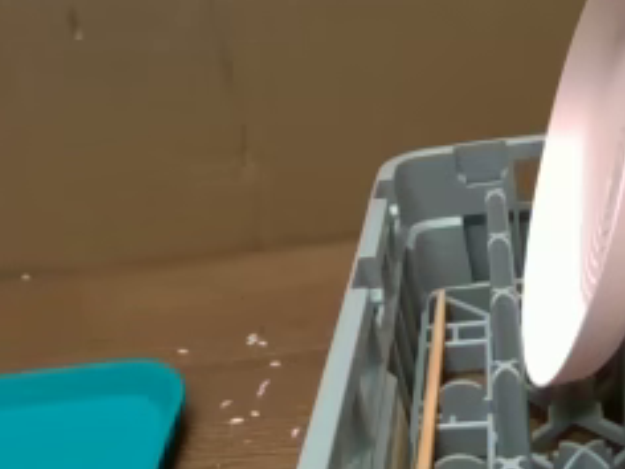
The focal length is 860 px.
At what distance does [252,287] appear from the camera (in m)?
0.603

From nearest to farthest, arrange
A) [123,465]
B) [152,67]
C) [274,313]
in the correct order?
[123,465] < [274,313] < [152,67]

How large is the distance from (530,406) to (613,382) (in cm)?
4.1

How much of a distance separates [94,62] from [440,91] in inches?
9.64

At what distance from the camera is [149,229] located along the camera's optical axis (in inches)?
26.54

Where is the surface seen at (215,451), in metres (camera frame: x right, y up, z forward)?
(-0.047, -0.109, 0.434)

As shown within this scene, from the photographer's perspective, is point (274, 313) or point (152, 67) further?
point (152, 67)

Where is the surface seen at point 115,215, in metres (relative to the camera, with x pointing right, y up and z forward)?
(-0.148, 0.014, 0.674)

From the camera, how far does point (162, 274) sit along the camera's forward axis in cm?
66.0

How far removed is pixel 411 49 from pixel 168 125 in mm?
185

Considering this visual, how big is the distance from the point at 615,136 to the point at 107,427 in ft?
0.996

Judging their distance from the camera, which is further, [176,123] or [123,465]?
[176,123]

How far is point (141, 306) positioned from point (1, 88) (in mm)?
190

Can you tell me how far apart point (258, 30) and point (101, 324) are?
0.226m

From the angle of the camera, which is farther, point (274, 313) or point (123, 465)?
point (274, 313)

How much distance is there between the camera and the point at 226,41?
60.3 cm

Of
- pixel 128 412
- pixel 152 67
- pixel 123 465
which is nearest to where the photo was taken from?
pixel 123 465

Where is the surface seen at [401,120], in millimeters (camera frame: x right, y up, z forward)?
(64, 80, 605)

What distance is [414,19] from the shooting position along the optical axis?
576 millimetres

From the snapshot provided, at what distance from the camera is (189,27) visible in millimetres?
603

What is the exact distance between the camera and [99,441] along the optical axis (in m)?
0.460

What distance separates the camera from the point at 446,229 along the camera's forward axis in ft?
1.606

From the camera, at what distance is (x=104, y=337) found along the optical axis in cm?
57.9
